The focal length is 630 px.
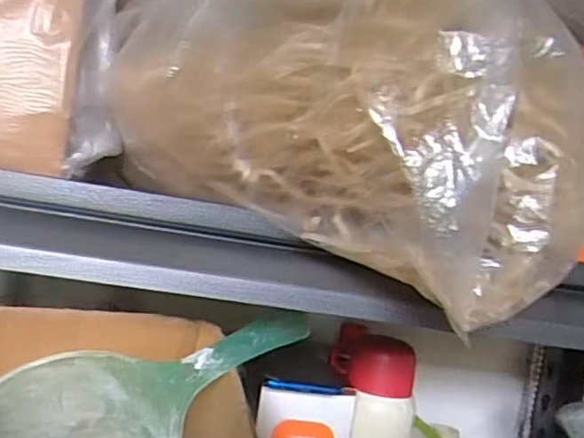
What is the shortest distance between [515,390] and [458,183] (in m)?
0.536

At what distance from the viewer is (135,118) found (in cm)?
42.8

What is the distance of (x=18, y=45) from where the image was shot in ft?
1.400

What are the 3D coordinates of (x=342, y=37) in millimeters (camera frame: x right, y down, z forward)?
(25, -93, 326)

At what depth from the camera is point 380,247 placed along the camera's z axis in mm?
327

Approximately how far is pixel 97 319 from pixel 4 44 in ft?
0.665

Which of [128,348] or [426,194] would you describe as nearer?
[426,194]

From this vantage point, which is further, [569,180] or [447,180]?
[569,180]

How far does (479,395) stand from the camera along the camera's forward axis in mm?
752

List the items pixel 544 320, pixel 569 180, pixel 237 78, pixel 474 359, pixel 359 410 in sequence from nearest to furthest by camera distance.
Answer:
pixel 569 180 < pixel 237 78 < pixel 544 320 < pixel 359 410 < pixel 474 359

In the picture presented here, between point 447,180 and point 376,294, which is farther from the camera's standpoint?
point 376,294

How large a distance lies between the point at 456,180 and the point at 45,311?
0.298 meters

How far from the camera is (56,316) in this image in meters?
0.436

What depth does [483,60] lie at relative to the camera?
302mm

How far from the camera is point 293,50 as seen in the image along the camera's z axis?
1.135 ft

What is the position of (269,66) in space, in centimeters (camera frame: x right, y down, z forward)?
(-1.3, -8.4, 34.9)

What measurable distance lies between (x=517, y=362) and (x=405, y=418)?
0.196 meters

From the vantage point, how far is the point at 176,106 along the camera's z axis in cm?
38.1

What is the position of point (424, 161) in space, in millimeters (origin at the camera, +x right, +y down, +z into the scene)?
(59, -26, 287)

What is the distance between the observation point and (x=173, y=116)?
1.274ft

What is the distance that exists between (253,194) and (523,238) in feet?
0.481

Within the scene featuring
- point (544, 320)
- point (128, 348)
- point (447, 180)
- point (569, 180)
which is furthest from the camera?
point (128, 348)

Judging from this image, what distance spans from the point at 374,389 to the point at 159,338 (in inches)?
9.72
